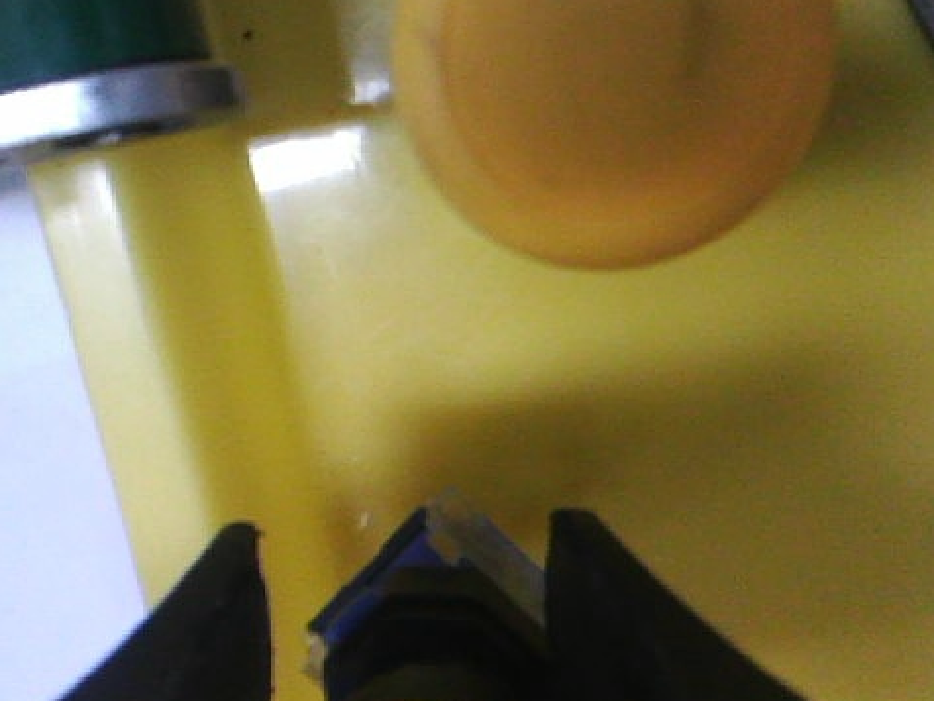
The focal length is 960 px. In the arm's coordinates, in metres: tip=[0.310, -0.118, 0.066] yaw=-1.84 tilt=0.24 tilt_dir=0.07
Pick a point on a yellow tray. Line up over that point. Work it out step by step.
Yellow tray: pixel (789, 407)
Going straight down, the gripper lands at: (422, 596)
Offset right in the image ≈ 0.059 m
Offset up in the image ≈ 0.010 m
Image right, in the arm's axes = (cos(yaw), sin(yaw)) = (cos(-1.84), sin(-1.84)) = (-0.266, -0.964)
Image up, in the arm's axes = (-sin(yaw), cos(yaw)) = (0.964, -0.266)
Move = offset right · image right + offset up · image up = 0.059 · (-0.266, -0.964) + 0.010 · (0.964, -0.266) = (-0.006, -0.060) m
New position = tip + move = (0.310, -0.118) + (-0.006, -0.060) = (0.304, -0.178) m
Distance to move = √((-0.006)² + (-0.060)²) = 0.060 m
Lined up already (within 0.02 m)? 0.060 ≥ 0.02, so no
